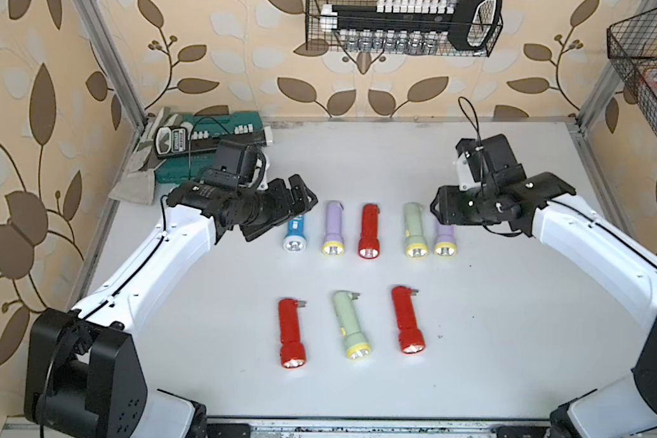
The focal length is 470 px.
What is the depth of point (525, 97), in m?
1.206
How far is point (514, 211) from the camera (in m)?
0.608
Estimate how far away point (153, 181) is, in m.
1.055
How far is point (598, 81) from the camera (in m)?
1.159
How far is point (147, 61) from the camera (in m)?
1.119
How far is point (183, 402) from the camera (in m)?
0.648
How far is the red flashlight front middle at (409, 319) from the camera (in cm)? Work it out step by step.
Endpoints: (404, 286), (414, 352)
Real size ~ 12.3 cm
Size in pixels = sqrt((414 - 404)**2 + (352 - 286)**2) = 67 px
Depth = focal length * real size / size in pixels = 470 * 12.3 / 67 = 86.3 cm
